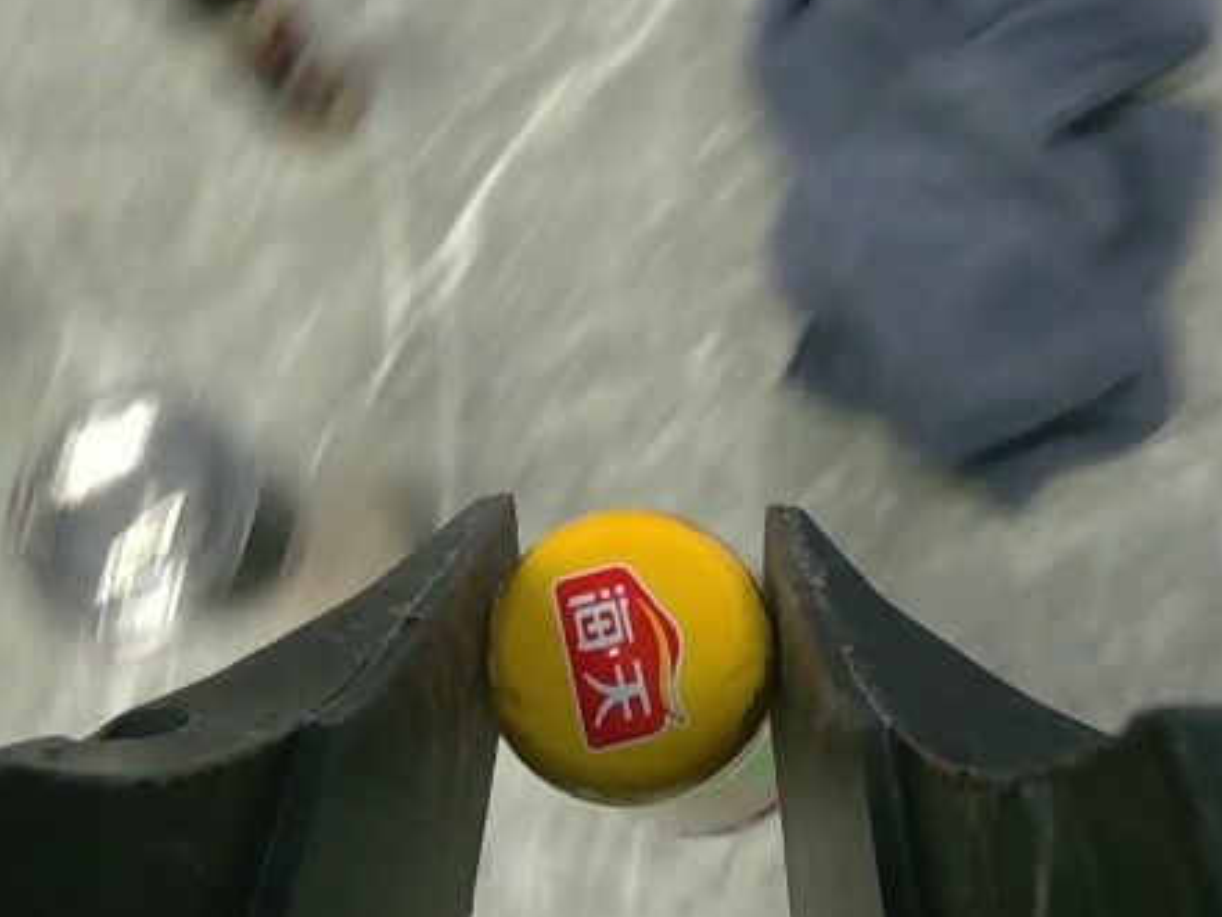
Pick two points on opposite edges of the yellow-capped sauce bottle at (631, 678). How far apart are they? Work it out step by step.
Real size ≈ 3.3 cm
Edges: (631, 511), (631, 807)
Size in the image = 807 - 511 = 296 px
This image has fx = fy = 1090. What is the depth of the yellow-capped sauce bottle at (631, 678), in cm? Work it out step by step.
Distance from the camera = focal length × real size / size in the image = 1090 × 3.3 / 296 = 12.2 cm
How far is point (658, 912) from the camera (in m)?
0.35
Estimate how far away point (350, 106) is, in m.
0.44
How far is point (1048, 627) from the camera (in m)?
0.36
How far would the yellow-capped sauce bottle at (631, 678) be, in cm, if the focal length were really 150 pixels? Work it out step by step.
Distance from the camera = focal length × real size / size in the image = 150 × 3.3 / 296 = 1.7 cm
